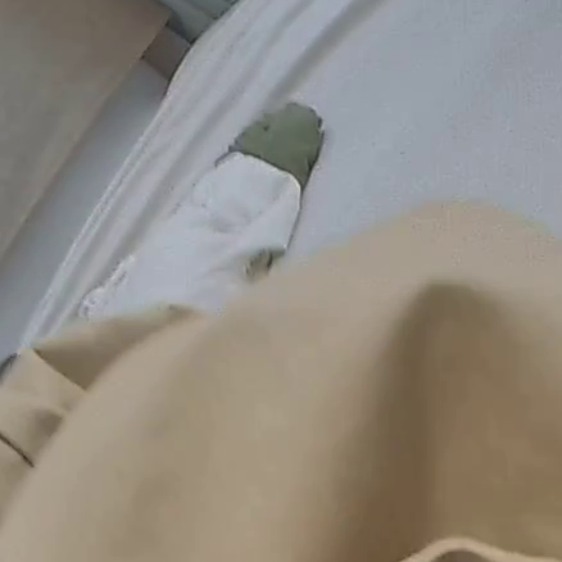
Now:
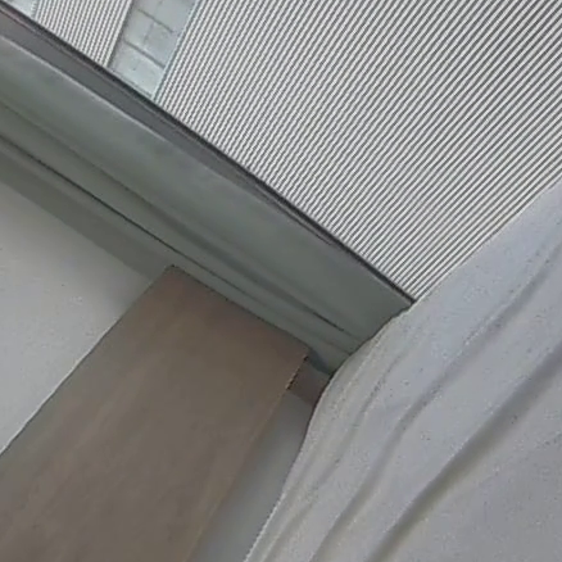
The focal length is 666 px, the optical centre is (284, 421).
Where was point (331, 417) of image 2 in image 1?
[203, 54]
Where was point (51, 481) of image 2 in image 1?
out of view
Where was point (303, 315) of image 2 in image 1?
out of view
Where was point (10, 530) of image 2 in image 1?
out of view
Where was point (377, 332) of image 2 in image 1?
out of view
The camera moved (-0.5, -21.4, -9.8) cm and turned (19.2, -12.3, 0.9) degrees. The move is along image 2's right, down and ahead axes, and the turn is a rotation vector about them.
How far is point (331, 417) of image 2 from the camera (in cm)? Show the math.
Same point in image 1: (203, 54)
Lens distortion: too large to triangulate
Depth ≈ 132.6 cm
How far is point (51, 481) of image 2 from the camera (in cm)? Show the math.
Same point in image 1: out of view, so can't triangulate
Depth ≈ 116.9 cm
